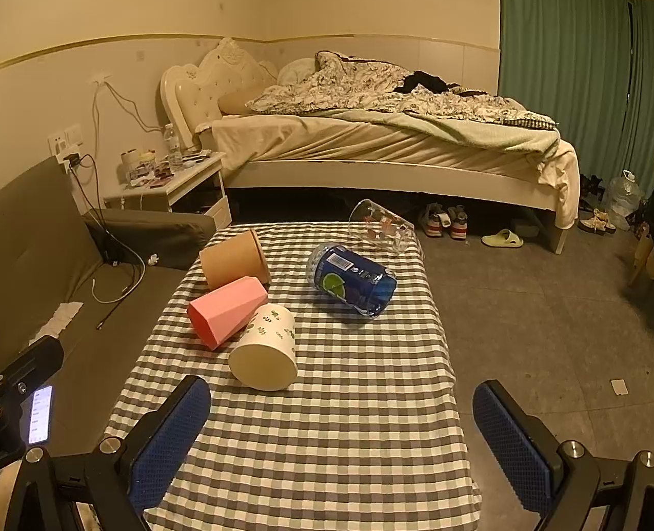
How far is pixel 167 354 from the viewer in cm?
36.8

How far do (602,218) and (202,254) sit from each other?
251.0 cm

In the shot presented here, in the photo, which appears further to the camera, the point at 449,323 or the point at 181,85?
the point at 181,85

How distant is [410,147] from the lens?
4.378ft

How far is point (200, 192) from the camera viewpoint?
1.432 meters

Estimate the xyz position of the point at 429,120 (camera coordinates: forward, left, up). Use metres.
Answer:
(1.270, -0.452, 0.663)

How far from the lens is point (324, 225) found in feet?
2.051

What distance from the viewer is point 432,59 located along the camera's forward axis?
7.315 ft

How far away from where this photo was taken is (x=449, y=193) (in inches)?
54.75

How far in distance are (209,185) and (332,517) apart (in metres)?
1.528

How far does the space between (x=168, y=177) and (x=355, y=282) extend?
42.86 inches

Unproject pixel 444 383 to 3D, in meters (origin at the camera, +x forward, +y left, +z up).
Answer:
(0.314, -0.129, -0.128)

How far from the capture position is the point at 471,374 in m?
0.884

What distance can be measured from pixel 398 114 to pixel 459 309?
911 millimetres

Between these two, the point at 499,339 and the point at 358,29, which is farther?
the point at 358,29

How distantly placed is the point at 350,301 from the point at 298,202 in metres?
1.555

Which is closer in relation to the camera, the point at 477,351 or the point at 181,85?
the point at 477,351

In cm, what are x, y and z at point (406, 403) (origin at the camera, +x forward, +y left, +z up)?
(30.2, -8.3, -14.4)

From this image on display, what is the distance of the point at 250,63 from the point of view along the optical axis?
205.3 cm

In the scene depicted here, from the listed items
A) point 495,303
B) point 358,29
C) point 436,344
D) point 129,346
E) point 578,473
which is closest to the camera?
point 578,473

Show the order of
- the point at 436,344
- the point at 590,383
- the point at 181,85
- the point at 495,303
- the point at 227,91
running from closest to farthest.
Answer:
the point at 436,344, the point at 590,383, the point at 495,303, the point at 181,85, the point at 227,91

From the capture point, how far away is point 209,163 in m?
1.295

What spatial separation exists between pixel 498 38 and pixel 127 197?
118.93 inches
